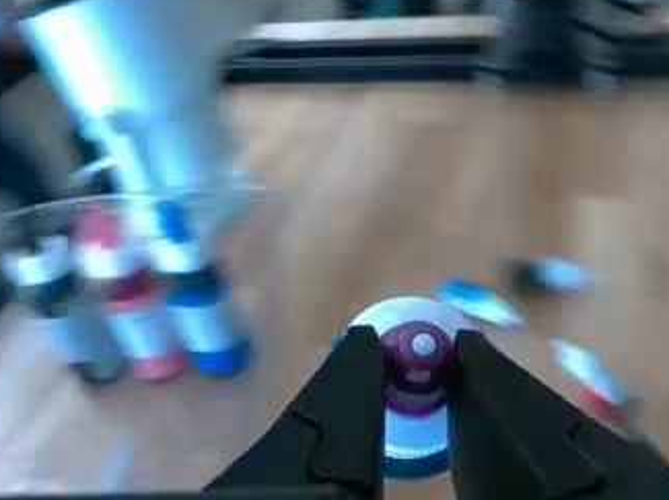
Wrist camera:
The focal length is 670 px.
> Before I go further, how long is the red-capped food coloring bottle at pixel column 110, row 258?
(a) 0.254 m
(b) 0.111 m
(c) 0.074 m
(d) 0.168 m
b
> How wide is the red-capped food coloring bottle at pixel column 110, row 258 where the fingers would close on it?
(a) 0.053 m
(b) 0.128 m
(c) 0.083 m
(d) 0.034 m
d
> How far away does the red-capped food coloring bottle at pixel column 110, row 258 sit from the point where this was shot?
(a) 0.092 m
(b) 0.046 m
(c) 0.183 m
(d) 0.363 m
d
